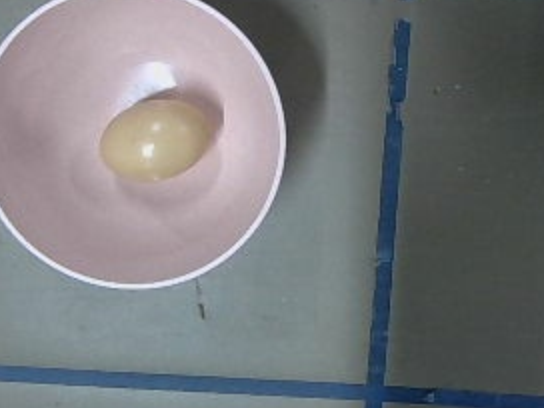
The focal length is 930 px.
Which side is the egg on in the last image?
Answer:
Left
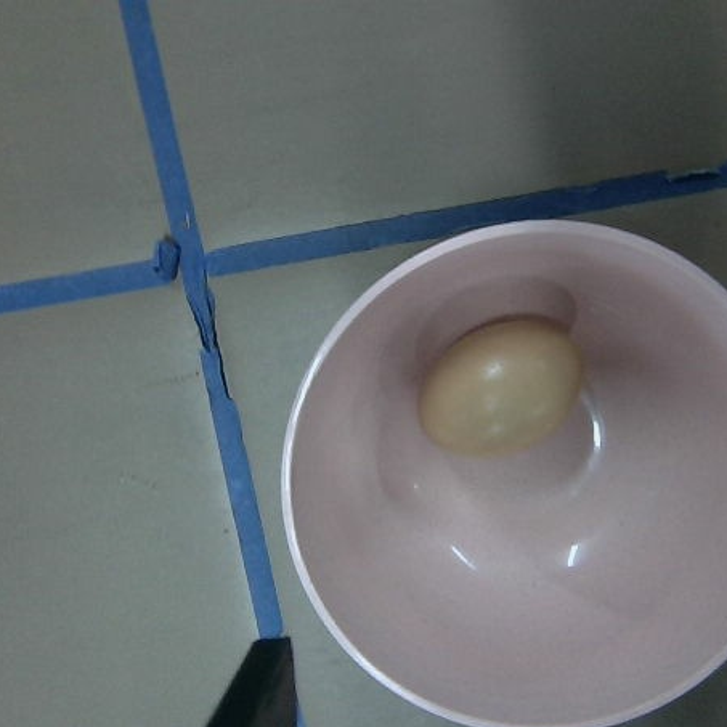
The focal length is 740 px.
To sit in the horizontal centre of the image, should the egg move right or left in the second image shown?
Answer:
Left
